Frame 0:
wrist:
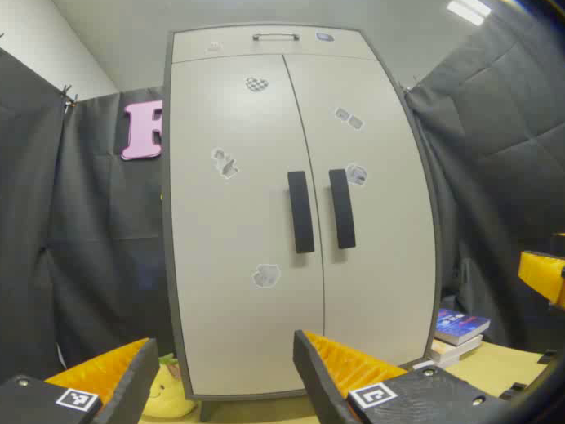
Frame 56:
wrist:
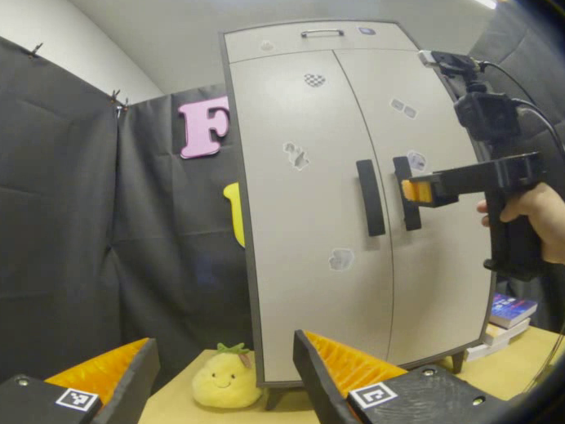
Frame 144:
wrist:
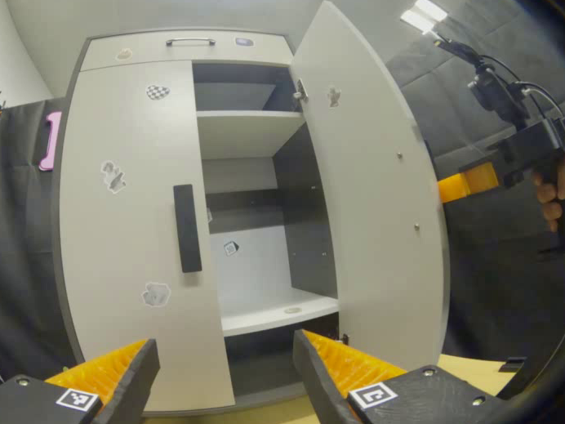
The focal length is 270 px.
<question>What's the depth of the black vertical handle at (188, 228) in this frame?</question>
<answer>approximately 369 mm</answer>
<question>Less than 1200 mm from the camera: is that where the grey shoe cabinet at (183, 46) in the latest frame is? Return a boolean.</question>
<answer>true</answer>
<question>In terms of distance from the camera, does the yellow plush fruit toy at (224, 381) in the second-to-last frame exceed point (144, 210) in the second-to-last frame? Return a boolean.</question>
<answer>false</answer>
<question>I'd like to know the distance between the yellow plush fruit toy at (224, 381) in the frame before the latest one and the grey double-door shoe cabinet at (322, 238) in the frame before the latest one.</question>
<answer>approximately 475 mm</answer>
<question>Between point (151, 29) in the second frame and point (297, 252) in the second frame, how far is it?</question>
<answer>approximately 2367 mm</answer>
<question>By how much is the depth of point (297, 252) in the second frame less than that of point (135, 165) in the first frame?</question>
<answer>453 mm</answer>
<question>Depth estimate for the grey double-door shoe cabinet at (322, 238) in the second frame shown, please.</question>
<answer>approximately 483 mm</answer>
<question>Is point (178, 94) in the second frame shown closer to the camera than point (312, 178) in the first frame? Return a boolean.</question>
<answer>false</answer>
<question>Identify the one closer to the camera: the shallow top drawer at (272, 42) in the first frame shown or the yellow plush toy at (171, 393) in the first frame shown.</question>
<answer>the yellow plush toy</answer>
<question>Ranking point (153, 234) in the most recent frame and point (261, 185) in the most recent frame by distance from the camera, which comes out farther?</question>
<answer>point (261, 185) in the most recent frame</answer>
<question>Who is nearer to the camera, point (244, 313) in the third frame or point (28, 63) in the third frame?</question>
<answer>point (244, 313) in the third frame</answer>
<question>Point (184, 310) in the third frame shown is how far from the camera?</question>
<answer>approximately 377 mm</answer>
